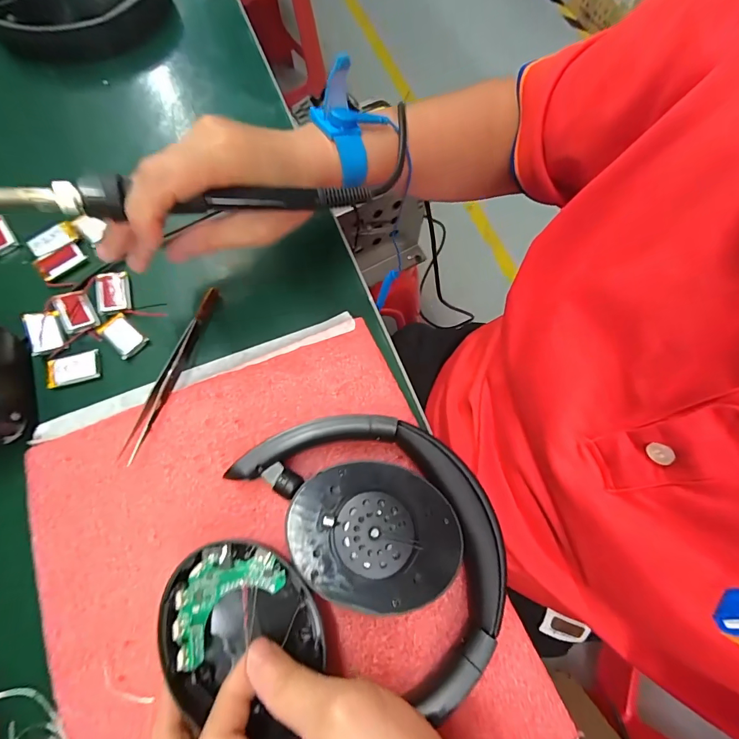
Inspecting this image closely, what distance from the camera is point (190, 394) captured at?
0.262 meters

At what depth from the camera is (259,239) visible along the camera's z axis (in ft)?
0.807

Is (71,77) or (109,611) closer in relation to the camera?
(109,611)

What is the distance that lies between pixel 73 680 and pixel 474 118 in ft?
1.414

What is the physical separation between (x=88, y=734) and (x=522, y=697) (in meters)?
0.219

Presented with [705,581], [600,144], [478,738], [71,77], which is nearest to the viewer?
[705,581]

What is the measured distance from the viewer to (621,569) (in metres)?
0.228

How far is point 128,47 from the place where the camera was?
1.267 feet

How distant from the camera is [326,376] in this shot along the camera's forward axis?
0.270 metres

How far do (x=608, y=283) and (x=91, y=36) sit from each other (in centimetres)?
47.8

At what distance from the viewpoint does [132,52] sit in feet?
1.276

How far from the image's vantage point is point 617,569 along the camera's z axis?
230 mm

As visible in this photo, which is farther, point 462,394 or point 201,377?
point 462,394

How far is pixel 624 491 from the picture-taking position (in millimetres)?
220

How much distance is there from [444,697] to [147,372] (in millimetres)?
254

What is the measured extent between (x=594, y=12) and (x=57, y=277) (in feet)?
6.561

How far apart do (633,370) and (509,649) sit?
0.533 feet

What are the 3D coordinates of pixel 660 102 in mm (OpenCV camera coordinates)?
(144, -132, 203)

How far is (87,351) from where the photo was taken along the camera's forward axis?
0.898ft

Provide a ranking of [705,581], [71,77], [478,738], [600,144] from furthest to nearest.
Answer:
[71,77], [600,144], [478,738], [705,581]

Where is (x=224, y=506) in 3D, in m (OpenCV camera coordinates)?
(-0.085, 0.080, 0.242)

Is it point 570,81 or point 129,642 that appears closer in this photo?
point 129,642

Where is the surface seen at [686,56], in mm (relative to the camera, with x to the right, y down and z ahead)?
(147, -145, 190)
